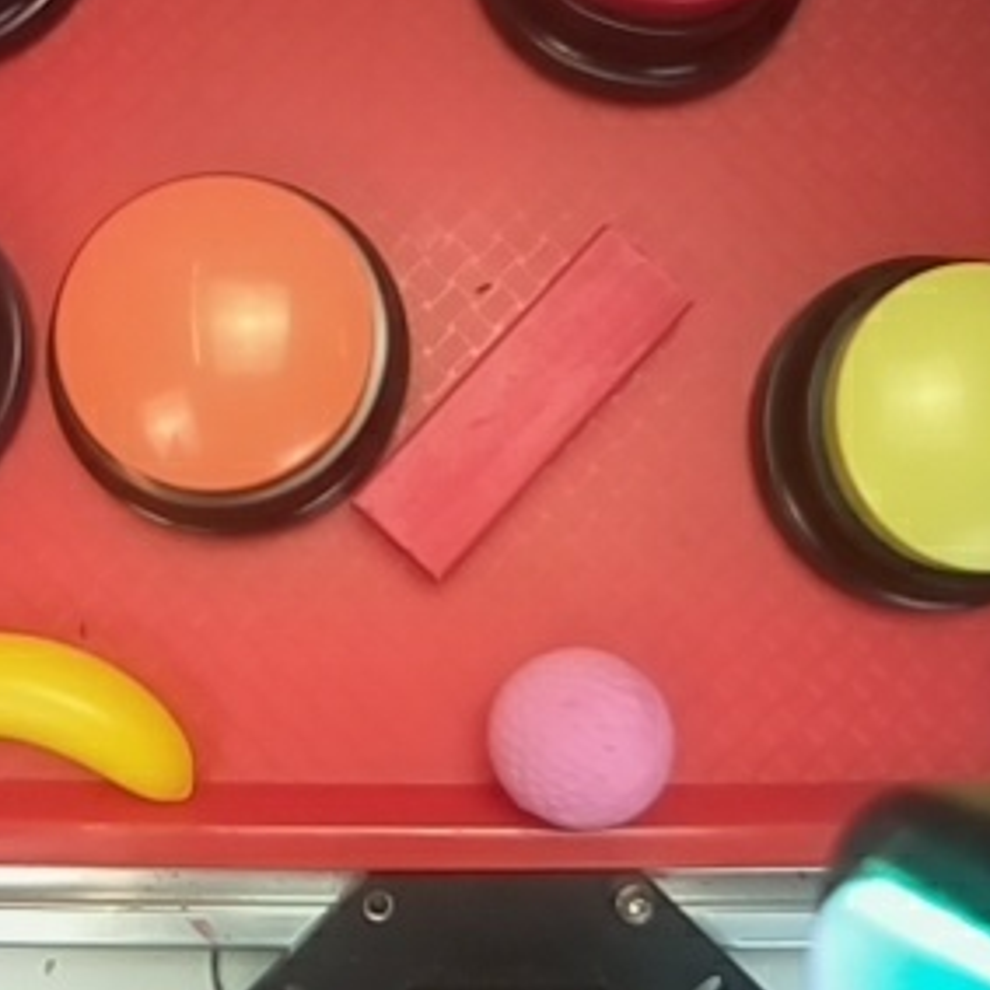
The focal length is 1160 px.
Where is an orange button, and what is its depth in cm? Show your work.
Pixel: (229, 337)
Edges: (54, 351), (404, 351)
Apparent size = 404 - 54 = 350 px
Physical size ~ 8.0 cm
Depth = focal length * physical size / apparent size = 1160 * 8.0 / 350 = 26.5 cm
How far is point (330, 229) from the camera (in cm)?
26.2
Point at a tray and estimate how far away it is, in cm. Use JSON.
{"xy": [390, 19], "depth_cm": 29.6}
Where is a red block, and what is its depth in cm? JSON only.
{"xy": [526, 400], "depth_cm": 27.9}
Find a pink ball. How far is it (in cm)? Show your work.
Pixel: (582, 739)
Edges: (488, 738), (673, 738)
Apparent size = 673 - 488 = 185 px
Physical size ~ 4.2 cm
Depth = focal length * physical size / apparent size = 1160 * 4.2 / 185 = 26.3 cm
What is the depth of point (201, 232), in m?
0.26
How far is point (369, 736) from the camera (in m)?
0.28
